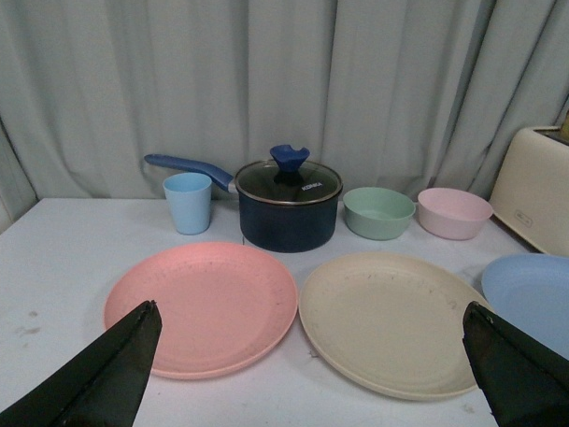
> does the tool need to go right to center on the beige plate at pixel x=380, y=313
yes
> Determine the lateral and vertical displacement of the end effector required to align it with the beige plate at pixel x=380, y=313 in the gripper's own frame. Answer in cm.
right by 12.6, down by 24.8
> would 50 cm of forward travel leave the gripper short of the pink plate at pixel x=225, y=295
no
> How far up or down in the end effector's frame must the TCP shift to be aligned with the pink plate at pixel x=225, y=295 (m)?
down by 0.250
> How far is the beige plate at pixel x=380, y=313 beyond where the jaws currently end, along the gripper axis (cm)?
26.1
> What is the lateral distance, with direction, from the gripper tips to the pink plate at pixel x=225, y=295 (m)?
left by 0.065
